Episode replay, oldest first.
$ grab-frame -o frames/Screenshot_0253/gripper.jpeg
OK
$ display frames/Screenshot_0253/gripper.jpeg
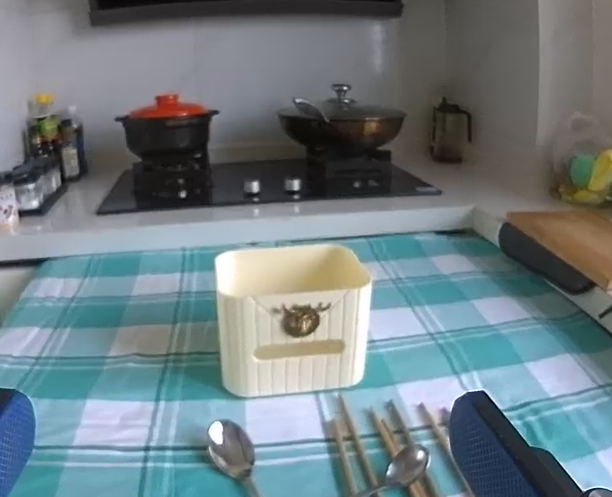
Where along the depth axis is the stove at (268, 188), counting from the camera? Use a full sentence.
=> The distance between the lens and the stove at (268, 188) is 1110 millimetres.
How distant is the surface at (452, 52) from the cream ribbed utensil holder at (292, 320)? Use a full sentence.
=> The Euclidean distance from the cream ribbed utensil holder at (292, 320) to the surface at (452, 52) measures 1236 millimetres.
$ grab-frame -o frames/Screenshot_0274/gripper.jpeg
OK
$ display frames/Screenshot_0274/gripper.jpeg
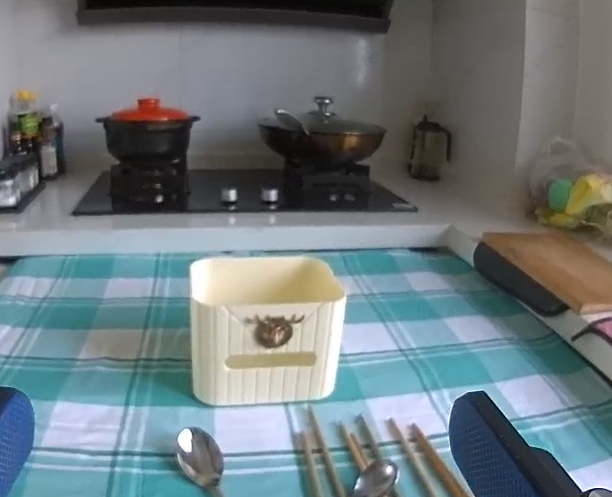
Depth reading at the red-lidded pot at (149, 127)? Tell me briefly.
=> The depth of the red-lidded pot at (149, 127) is 1038 millimetres.
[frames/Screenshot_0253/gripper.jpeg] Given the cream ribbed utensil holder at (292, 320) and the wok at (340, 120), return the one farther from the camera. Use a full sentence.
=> For the cream ribbed utensil holder at (292, 320) versus the wok at (340, 120), the deeper object is the wok.
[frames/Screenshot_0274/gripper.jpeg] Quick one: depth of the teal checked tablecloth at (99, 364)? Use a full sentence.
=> The distance between the lens and the teal checked tablecloth at (99, 364) is 564 millimetres.
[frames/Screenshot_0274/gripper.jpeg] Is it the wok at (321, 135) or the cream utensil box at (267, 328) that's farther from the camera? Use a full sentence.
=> Comparing the wok at (321, 135) with the cream utensil box at (267, 328), the object at greater depth is the wok.
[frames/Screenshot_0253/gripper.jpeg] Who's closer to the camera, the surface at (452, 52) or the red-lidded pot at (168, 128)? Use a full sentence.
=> Looking at the surface at (452, 52) and the red-lidded pot at (168, 128), the camera sits closer to the red-lidded pot at (168, 128).
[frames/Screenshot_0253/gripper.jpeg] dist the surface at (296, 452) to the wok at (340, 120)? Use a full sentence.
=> The segment joining the surface at (296, 452) and the wok at (340, 120) has a length of 783 millimetres.
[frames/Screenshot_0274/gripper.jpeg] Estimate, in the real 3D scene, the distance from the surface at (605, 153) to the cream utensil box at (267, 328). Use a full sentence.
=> The 3D distance between the surface at (605, 153) and the cream utensil box at (267, 328) comes to 983 millimetres.
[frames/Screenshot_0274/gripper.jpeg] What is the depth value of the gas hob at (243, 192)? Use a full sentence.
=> The z-distance from the camera to the gas hob at (243, 192) is 1148 millimetres.
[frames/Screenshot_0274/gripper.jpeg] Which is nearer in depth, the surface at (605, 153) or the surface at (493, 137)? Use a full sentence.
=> Between the surface at (605, 153) and the surface at (493, 137), the one closer to the camera is the surface at (605, 153).
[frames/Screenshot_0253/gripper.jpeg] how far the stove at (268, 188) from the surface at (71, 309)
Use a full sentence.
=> In the real scene, the stove at (268, 188) and the surface at (71, 309) are separated by 547 millimetres, point to point.
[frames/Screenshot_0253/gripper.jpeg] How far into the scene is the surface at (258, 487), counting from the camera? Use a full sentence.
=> From the lens, the surface at (258, 487) is about 402 millimetres away.
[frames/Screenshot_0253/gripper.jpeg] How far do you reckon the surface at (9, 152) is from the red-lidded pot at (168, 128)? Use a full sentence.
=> The segment joining the surface at (9, 152) and the red-lidded pot at (168, 128) has a length of 411 millimetres.
